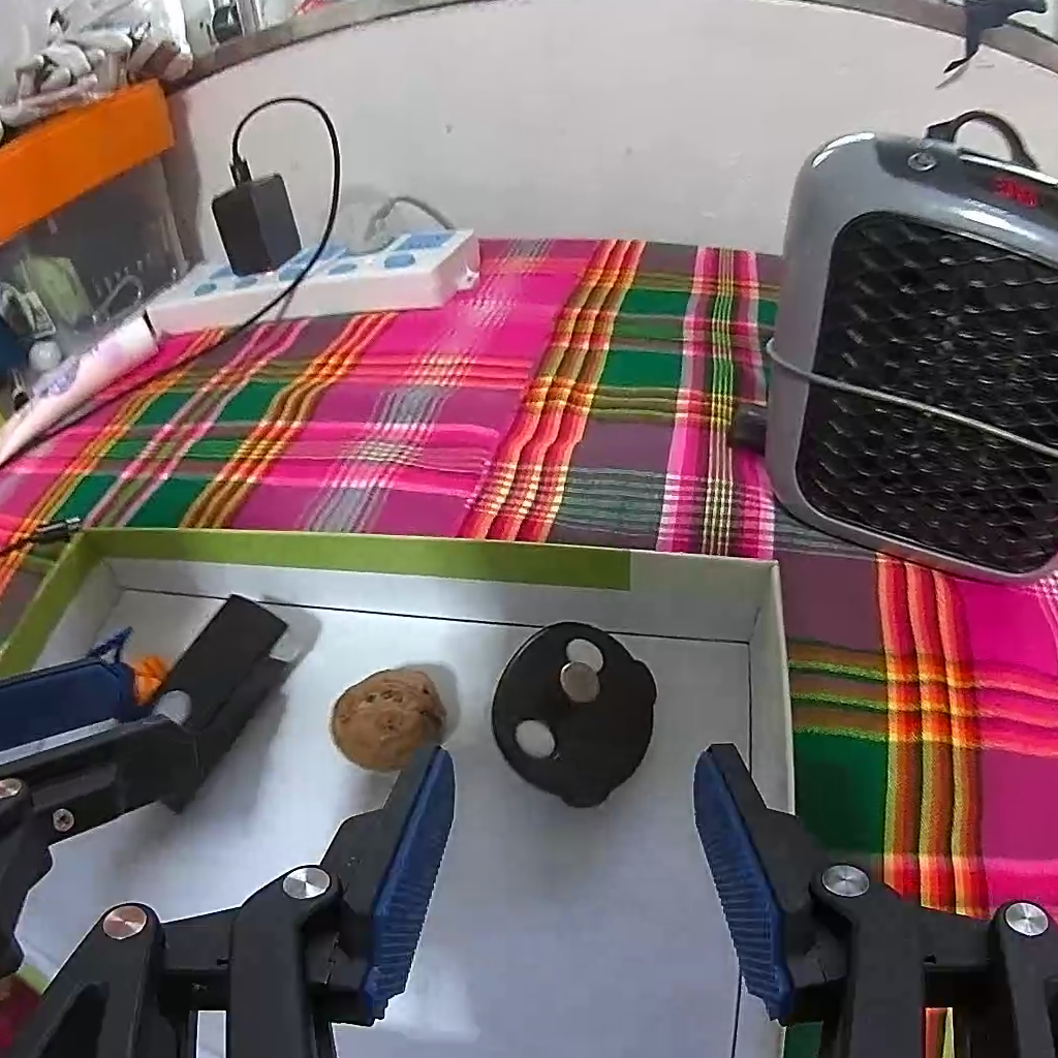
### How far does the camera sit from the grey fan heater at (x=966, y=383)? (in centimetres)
13.8 centimetres

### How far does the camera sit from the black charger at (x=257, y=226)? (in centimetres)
33.2 centimetres

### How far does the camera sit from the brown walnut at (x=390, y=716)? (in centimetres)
14.8 centimetres

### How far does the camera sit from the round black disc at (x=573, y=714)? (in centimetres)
15.0 centimetres

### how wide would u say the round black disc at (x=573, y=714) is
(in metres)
0.040 metres

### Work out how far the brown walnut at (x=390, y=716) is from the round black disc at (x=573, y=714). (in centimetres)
4.4 centimetres

